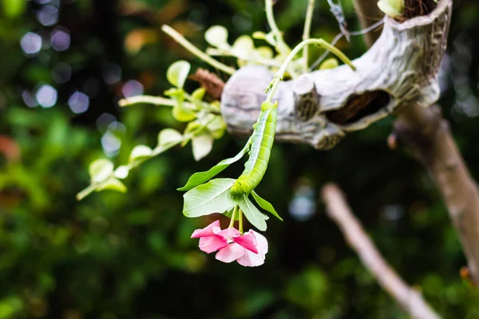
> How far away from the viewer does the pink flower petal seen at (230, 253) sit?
0.482m
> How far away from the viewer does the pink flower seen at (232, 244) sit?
0.483m
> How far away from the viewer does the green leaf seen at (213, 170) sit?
0.471m
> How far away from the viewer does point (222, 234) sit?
0.476m
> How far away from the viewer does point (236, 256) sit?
0.482m
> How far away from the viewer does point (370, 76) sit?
0.627m
